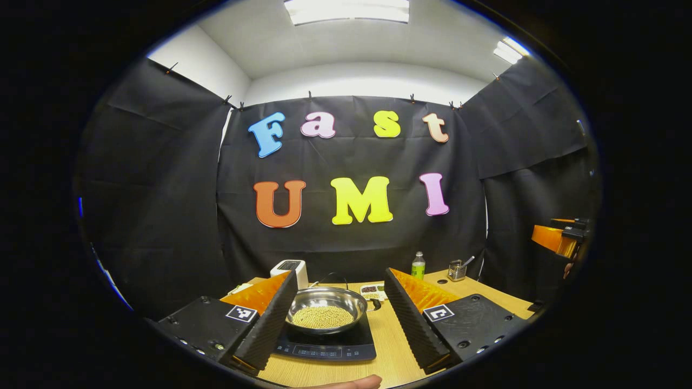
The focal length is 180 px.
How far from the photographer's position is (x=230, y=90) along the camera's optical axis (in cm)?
120.6

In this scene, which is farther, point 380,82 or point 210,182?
point 380,82

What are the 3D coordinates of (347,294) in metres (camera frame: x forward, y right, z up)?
(0.462, 0.012, -0.348)

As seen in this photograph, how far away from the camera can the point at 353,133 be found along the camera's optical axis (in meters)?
1.02

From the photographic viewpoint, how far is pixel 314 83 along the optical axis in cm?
137.8

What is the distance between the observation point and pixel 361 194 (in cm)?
96.5

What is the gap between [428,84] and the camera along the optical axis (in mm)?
1238

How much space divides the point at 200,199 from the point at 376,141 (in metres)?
1.13

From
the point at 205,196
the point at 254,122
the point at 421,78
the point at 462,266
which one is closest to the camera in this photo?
the point at 462,266

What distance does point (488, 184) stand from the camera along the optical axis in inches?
32.17

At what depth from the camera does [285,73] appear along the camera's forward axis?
1466 millimetres

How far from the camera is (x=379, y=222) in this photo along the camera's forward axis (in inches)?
36.38

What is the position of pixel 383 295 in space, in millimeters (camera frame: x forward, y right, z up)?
(582, 161, -451)

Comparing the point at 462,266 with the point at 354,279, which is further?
the point at 354,279

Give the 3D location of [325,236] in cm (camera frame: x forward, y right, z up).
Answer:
(90.6, -10.1, -24.4)

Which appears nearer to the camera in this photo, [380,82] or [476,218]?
[476,218]

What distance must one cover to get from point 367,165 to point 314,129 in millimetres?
426

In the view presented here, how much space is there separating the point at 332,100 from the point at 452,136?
2.948 ft

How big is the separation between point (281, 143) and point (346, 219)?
653mm

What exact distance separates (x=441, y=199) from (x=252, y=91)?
7.217 feet

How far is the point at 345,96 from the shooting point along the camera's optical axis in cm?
106.3

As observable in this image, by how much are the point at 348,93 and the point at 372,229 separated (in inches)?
49.91

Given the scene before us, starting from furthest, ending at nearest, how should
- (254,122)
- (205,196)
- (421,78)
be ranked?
1. (421,78)
2. (254,122)
3. (205,196)
